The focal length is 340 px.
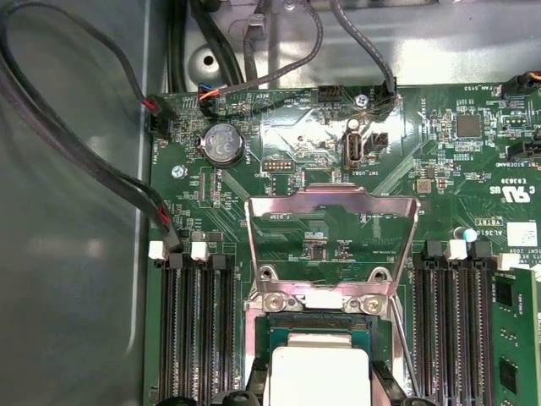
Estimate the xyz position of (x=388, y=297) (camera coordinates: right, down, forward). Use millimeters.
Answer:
(54, 42, 153)

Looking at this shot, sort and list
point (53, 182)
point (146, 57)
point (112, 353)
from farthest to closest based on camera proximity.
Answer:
point (146, 57) → point (112, 353) → point (53, 182)

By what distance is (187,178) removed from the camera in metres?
0.177

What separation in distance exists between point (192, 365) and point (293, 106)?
5.53 inches

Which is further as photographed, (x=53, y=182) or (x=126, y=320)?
(x=126, y=320)

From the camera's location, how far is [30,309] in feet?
0.342

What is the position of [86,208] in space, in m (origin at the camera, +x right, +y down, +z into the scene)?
(-0.073, 0.001, 0.132)

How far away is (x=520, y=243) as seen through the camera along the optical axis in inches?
6.21

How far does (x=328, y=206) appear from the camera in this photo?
168 millimetres

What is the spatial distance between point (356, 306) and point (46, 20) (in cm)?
16.3

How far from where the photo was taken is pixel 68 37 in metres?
0.119

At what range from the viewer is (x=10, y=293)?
3.82 inches

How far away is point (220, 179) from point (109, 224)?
0.057 m

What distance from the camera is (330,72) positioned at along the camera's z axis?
7.39 inches

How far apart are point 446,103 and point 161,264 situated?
0.162 metres

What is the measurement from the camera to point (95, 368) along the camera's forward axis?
0.137 meters

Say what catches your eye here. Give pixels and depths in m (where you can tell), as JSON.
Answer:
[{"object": "cpu cover", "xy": [330, 204]}, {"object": "thin locking lever", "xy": [403, 339], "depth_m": 0.157}, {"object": "coin battery", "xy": [224, 144], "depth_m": 0.170}]

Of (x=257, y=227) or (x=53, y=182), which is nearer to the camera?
(x=53, y=182)
